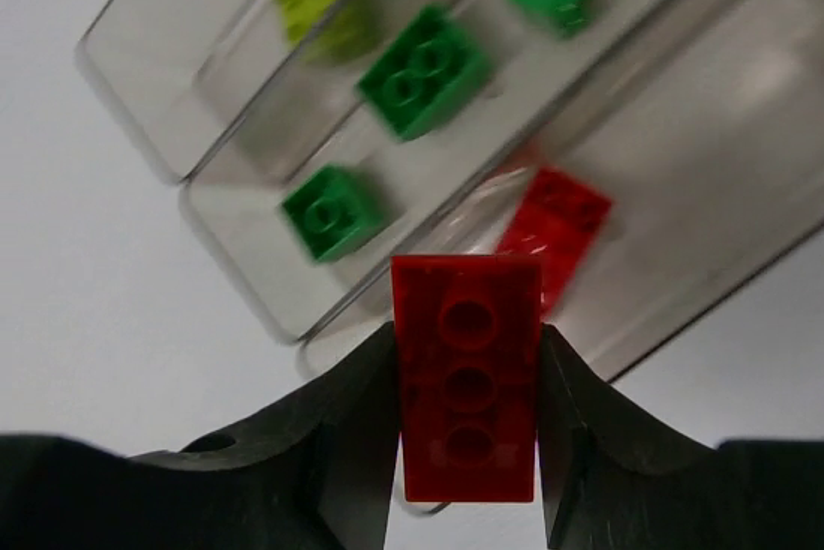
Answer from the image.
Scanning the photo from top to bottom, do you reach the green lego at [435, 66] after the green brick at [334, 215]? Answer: No.
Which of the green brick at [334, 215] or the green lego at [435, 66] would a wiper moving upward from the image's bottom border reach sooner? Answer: The green brick.
